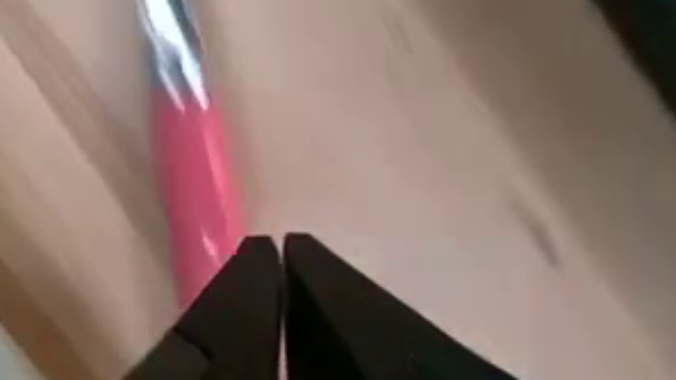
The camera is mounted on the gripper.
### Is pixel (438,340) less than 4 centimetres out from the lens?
Nope

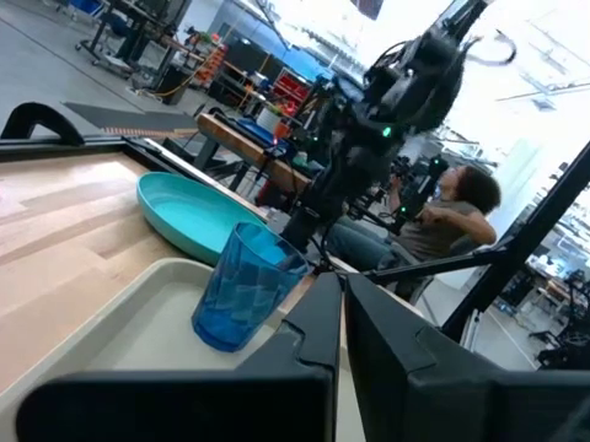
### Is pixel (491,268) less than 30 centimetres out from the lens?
Nope

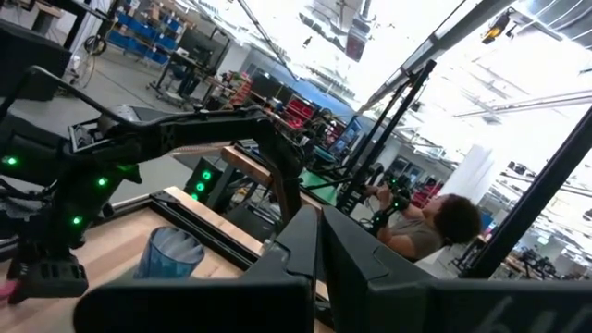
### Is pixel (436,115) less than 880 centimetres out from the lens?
Yep

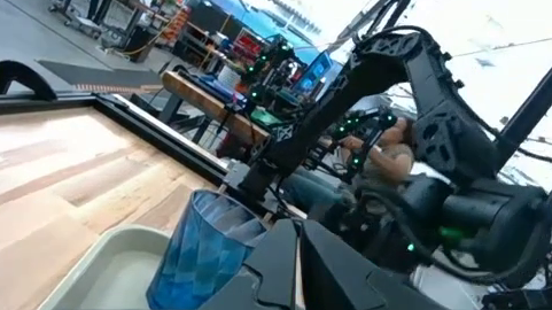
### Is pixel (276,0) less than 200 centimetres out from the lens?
Nope

